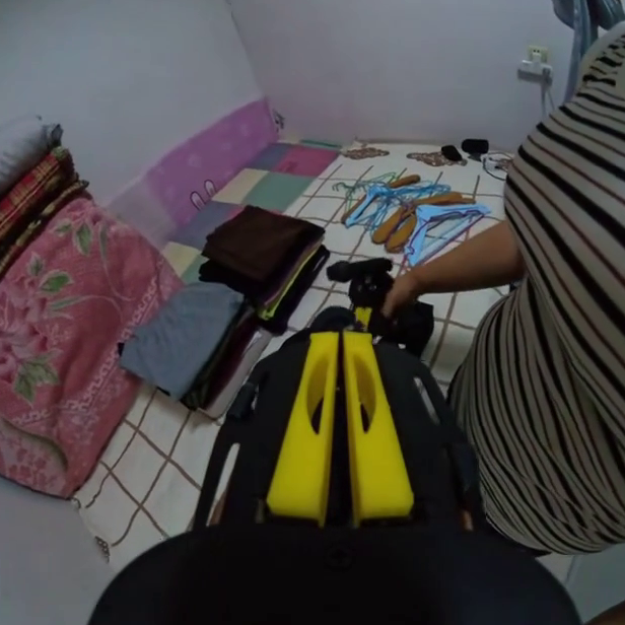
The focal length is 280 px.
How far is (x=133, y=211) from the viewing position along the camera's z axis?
4.698ft

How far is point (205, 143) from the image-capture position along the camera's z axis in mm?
1672

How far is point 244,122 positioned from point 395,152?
1133 mm

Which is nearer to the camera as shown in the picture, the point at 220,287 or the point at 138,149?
the point at 220,287

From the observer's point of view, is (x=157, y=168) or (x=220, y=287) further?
(x=157, y=168)

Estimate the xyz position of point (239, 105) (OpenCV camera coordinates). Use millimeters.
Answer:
(-551, -1544, 1775)

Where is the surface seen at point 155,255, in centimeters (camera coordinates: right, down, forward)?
(-60.0, -22.7, 99.3)

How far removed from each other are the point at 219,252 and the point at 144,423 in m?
0.698

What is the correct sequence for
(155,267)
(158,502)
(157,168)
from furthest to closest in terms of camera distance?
(157,168)
(155,267)
(158,502)

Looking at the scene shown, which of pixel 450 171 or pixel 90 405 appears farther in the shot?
pixel 450 171

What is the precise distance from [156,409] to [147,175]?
132.4 cm

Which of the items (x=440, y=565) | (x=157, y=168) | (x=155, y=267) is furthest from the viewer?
(x=157, y=168)

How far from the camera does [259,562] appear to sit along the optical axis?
0.137 feet

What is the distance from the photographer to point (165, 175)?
152.1cm

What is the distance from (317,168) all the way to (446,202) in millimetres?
917

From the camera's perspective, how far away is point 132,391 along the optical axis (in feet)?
3.003

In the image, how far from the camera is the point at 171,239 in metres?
1.690

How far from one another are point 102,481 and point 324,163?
2079 millimetres

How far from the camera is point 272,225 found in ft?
3.167

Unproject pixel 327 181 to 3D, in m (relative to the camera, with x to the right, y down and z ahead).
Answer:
(0.079, -0.783, 1.601)

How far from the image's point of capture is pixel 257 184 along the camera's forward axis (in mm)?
1808

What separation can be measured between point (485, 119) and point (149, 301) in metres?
1.958

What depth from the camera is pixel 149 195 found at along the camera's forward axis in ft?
4.855
